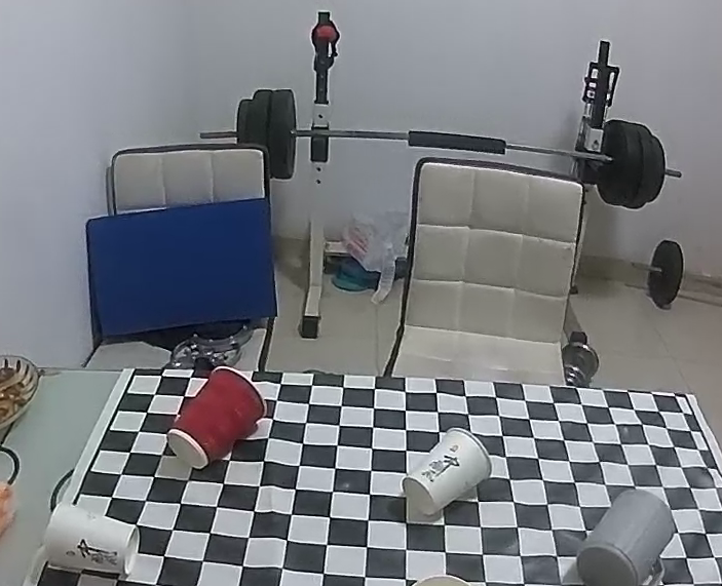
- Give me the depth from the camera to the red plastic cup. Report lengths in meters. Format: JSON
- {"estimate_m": 0.73}
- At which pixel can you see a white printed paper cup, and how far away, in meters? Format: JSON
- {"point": [447, 471], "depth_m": 0.67}
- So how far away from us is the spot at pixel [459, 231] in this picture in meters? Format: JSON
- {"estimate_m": 1.45}
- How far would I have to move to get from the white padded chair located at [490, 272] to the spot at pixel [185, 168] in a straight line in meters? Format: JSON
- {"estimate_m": 0.77}
